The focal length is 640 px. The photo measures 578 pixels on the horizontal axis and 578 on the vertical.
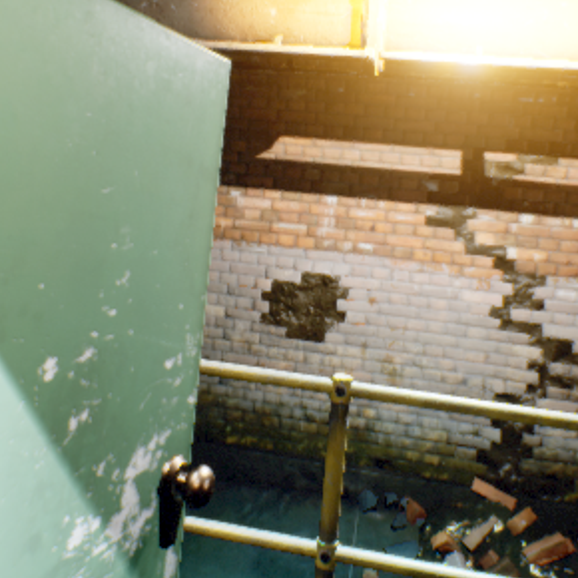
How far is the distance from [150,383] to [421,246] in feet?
12.9

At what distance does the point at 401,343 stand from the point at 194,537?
2.08 metres

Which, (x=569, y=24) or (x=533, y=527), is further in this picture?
(x=533, y=527)

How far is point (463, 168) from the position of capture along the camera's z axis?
4854 millimetres

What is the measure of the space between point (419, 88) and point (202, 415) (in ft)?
10.5

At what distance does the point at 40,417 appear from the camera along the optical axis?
1117 millimetres

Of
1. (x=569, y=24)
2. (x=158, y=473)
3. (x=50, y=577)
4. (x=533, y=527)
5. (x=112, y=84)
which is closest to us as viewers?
(x=112, y=84)

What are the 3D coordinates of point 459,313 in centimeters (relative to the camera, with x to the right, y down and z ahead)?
(134, 15, 511)

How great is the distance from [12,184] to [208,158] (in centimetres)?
61

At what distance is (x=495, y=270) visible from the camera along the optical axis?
499 cm

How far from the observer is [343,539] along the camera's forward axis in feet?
16.6

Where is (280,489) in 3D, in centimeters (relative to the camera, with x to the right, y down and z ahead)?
(-7, 150, 542)

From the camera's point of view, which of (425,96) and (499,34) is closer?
(499,34)

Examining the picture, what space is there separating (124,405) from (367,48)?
240 centimetres

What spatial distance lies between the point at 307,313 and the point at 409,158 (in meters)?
1.49

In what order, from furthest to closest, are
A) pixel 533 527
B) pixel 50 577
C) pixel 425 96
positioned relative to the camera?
pixel 533 527
pixel 425 96
pixel 50 577

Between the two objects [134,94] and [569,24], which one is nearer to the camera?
[134,94]

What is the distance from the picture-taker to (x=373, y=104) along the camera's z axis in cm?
478

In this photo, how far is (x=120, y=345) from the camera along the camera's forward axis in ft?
4.25

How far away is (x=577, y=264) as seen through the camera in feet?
16.0

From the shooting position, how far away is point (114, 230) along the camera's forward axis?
121 centimetres

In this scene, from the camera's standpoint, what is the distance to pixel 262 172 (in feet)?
17.0

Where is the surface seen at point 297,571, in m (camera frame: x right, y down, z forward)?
(0.07, 1.87, 4.86)
